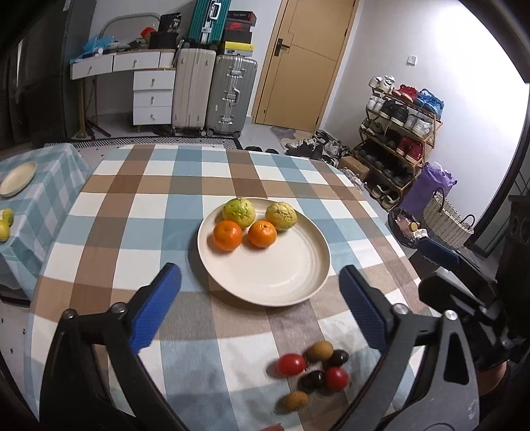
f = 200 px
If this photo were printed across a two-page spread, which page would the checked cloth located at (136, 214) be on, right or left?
Left

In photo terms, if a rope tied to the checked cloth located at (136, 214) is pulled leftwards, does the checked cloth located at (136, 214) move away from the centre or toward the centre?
Away from the centre

